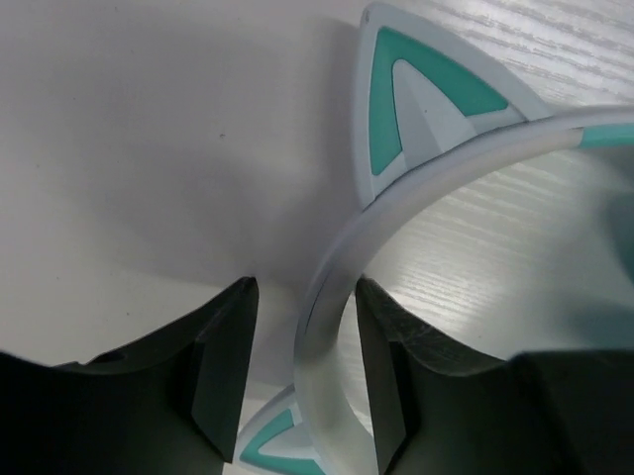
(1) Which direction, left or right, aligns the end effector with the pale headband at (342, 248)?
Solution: right
